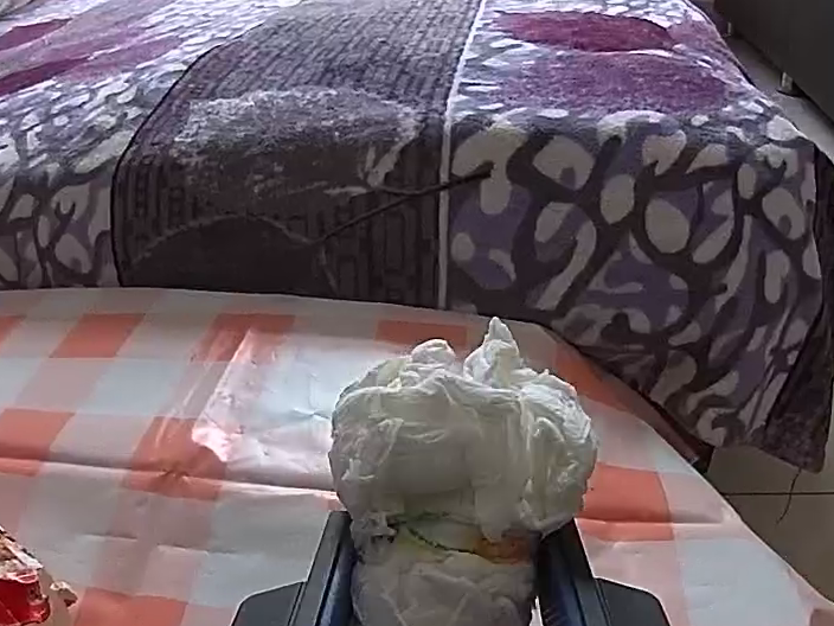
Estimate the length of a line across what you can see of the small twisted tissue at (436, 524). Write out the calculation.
Actual size ≈ 3.3 cm
Edges: (351, 530), (575, 515)
Size in pixels = sqrt((575 - 351)^2 + (530 - 515)^2) = 225 px
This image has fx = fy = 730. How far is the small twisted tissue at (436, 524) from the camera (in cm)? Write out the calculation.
Distance = focal length * actual size / size in pixels = 730 * 3.3 / 225 = 10.7 cm
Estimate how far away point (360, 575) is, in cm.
10.5
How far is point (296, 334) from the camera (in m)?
0.462
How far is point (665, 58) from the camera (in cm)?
62.3
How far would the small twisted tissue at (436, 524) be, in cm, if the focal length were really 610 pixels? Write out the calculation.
Distance = focal length * actual size / size in pixels = 610 * 3.3 / 225 = 8.9 cm
